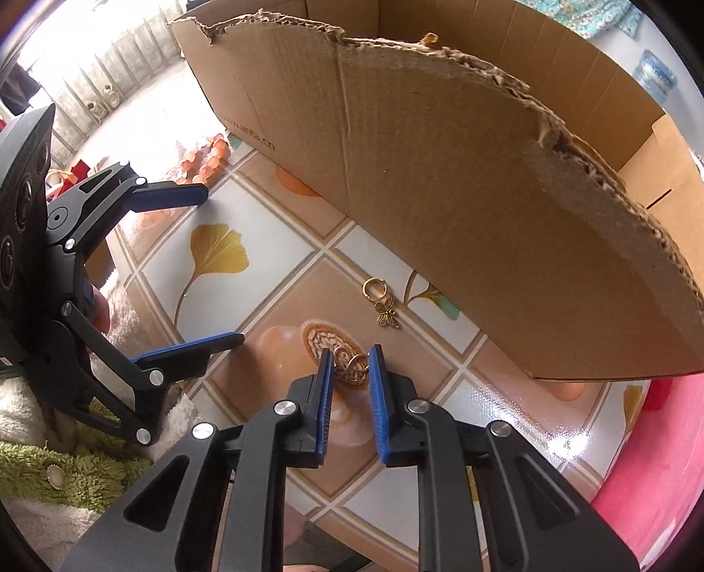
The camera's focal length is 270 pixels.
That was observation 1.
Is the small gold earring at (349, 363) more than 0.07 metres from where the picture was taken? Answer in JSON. {"result": true}
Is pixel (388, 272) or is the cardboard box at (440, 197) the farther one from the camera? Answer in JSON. {"result": "pixel (388, 272)"}
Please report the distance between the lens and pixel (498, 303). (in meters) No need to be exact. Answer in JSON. {"result_m": 0.10}
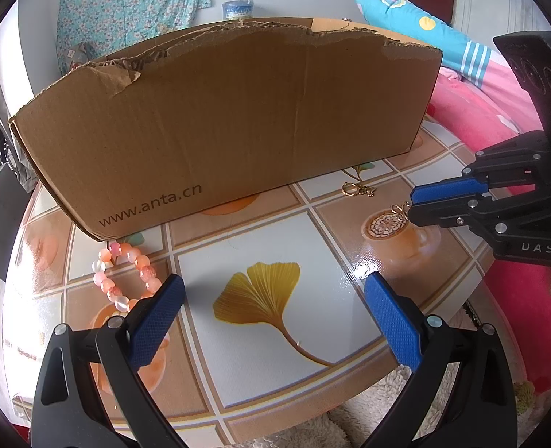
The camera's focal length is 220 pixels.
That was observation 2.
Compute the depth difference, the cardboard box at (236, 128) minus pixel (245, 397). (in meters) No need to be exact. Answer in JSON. {"result_m": 0.03}
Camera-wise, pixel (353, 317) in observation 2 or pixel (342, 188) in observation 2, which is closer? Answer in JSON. {"result": "pixel (353, 317) in observation 2"}
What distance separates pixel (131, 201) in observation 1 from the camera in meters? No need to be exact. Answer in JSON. {"result_m": 0.12}
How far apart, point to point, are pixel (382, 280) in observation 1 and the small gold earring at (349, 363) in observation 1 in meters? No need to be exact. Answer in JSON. {"result_m": 0.05}
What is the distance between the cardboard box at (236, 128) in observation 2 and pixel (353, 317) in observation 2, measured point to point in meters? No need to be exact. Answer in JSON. {"result_m": 0.12}
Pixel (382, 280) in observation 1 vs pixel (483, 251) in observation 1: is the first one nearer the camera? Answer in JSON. {"result": false}
